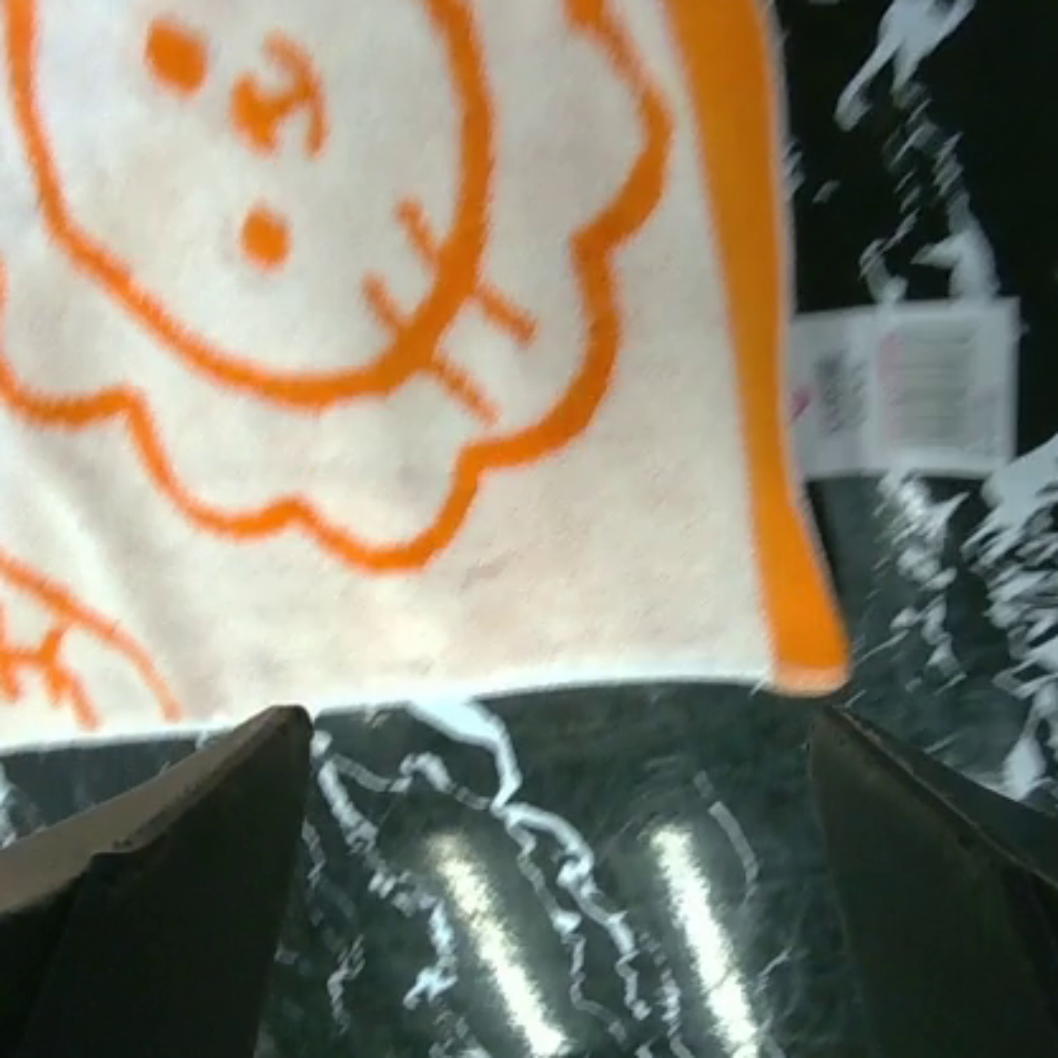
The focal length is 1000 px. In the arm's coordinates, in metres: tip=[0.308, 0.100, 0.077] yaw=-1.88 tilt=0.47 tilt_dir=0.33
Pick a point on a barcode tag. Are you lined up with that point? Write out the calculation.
Barcode tag: pixel (899, 386)
Going straight down, the gripper lands at: (647, 553)
Offset right in the image ≈ 0.043 m
Offset up in the image ≈ 0.037 m
Image right, in the arm's axes = (cos(yaw), sin(yaw)) = (cos(-1.88), sin(-1.88)) = (-0.304, -0.953)
Image up, in the arm's axes = (-sin(yaw), cos(yaw)) = (0.953, -0.304)
Move = offset right · image right + offset up · image up = 0.043 · (-0.304, -0.953) + 0.037 · (0.953, -0.304) = (0.022, -0.052) m
Goal = tip + move = (0.308, 0.100) + (0.022, -0.052) = (0.330, 0.048) m
Distance to move = √(0.022² + (-0.052)²) = 0.056 m
Lined up (within 0.02 m)? 0.056 ≥ 0.02, so no
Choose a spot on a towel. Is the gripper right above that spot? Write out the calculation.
Towel: pixel (239, 346)
Going straight down, the gripper lands at: (647, 553)
Offset right in the image ≈ -0.086 m
Offset up in the image ≈ 0.038 m
Image right, in the arm's axes = (cos(yaw), sin(yaw)) = (cos(-1.88), sin(-1.88)) = (-0.304, -0.953)
Image up, in the arm's axes = (-sin(yaw), cos(yaw)) = (0.953, -0.304)
Move = offset right · image right + offset up · image up = -0.086 · (-0.304, -0.953) + 0.038 · (0.953, -0.304) = (0.062, 0.070) m
Goal = tip + move = (0.308, 0.100) + (0.062, 0.070) = (0.370, 0.170) m
Distance to move = √(0.062² + 0.070²) = 0.094 m
Lined up (within 0.02 m)? 0.094 ≥ 0.02, so no
